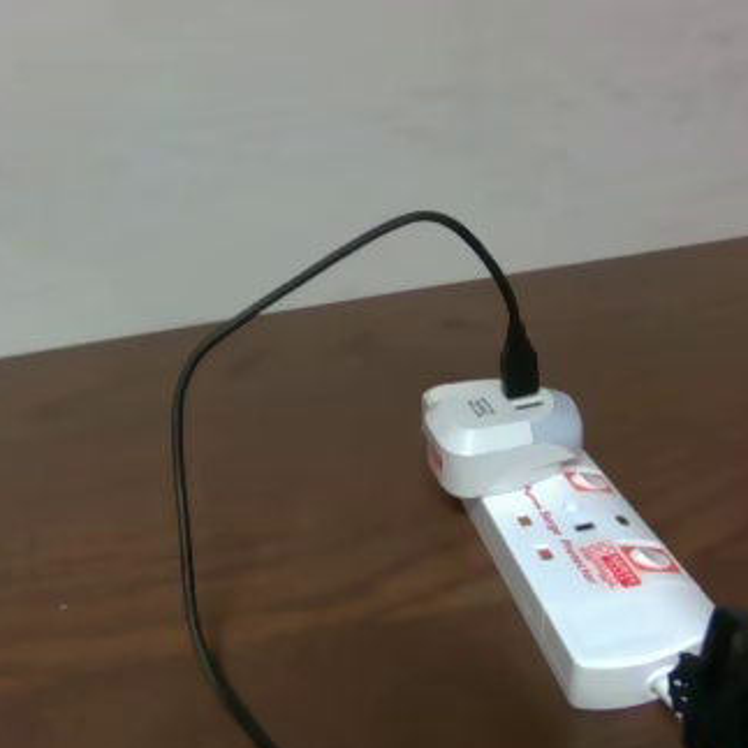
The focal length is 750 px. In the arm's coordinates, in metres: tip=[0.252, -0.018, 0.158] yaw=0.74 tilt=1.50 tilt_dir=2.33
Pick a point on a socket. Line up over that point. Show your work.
Socket: pixel (584, 575)
Going straight down, the gripper lands: below the picture
Error right in the picture ≈ 0.092 m
Error up in the picture ≈ 0.163 m
Picture right, in the arm's axes = (cos(yaw), sin(yaw)) = (cos(0.74), sin(0.74)) = (0.738, 0.674)
Picture up, in the arm's axes = (-sin(yaw), cos(yaw)) = (-0.674, 0.738)
Move = error right × picture right + error up × picture up = 0.092 × (0.738, 0.674) + 0.163 × (-0.674, 0.738) = (-0.042, 0.182) m
Goal = tip + move = (0.252, -0.018) + (-0.042, 0.182) = (0.210, 0.164) m
Length of the move = √((-0.042)² + 0.182²) = 0.187 m
Lined up before moving (within 0.02 m)? 0.187 ≥ 0.02, so no
